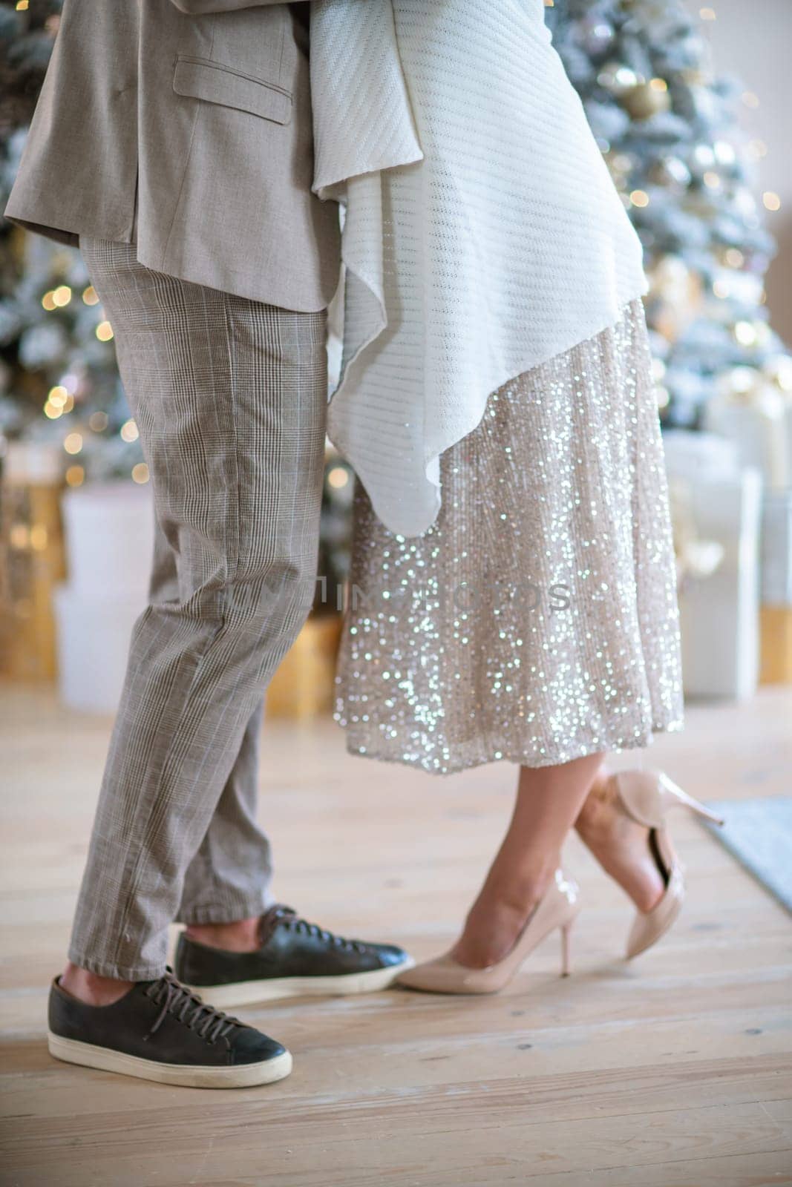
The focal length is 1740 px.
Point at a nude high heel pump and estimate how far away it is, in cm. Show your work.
Location: (651, 813)
Endpoints: (653, 771), (658, 939)
Size in the image = √((658 − 653)² + (939 − 771)²) = 168 px
Actual size ≈ 18.7 cm
Depth = focal length × actual size / size in the image = 1740 × 18.7 / 168 = 193.7 cm
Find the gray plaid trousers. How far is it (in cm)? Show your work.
Location: (200, 601)
Endpoints: (158, 975), (229, 298)
Size in the image = √((229 − 158)² + (975 − 298)²) = 681 px
Actual size ≈ 65.3 cm
Depth = focal length × actual size / size in the image = 1740 × 65.3 / 681 = 166.8 cm
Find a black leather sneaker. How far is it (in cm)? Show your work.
Location: (162, 1038)
Endpoints: (51, 1018), (291, 1061)
Size in the image = √((291 − 51)² + (1061 − 1018)²) = 244 px
Actual size ≈ 24.1 cm
Depth = focal length × actual size / size in the image = 1740 × 24.1 / 244 = 171.9 cm
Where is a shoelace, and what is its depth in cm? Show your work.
Location: (188, 1009)
Endpoints: (148, 987), (229, 1032)
Size in the image = √((229 − 148)² + (1032 − 987)²) = 93 px
Actual size ≈ 9.3 cm
Depth = focal length × actual size / size in the image = 1740 × 9.3 / 93 = 174.0 cm
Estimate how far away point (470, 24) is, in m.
1.628
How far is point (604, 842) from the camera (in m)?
1.934
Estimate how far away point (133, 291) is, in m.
1.629
